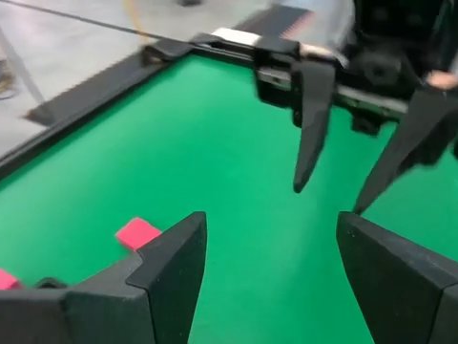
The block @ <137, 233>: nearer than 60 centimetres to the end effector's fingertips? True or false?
True
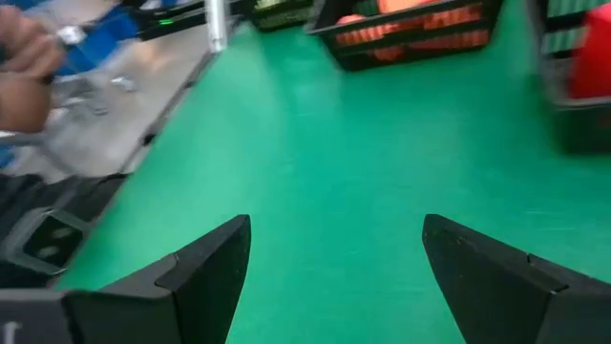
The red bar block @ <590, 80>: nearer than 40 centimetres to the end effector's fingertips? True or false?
True
